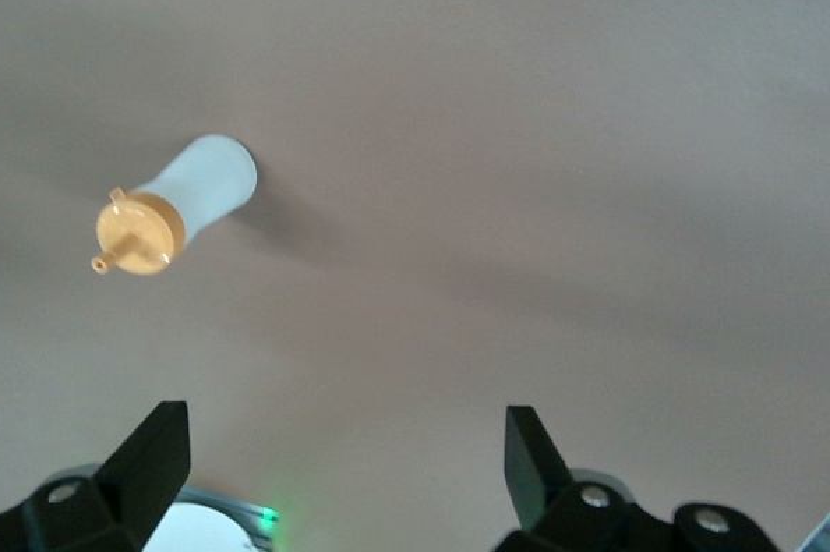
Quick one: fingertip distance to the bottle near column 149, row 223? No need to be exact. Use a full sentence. Measured at the fingertips, my distance to the bottle near column 149, row 223 is 9 inches.
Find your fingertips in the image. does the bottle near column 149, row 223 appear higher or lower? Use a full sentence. In the image, the bottle near column 149, row 223 appears higher than the fingertips.
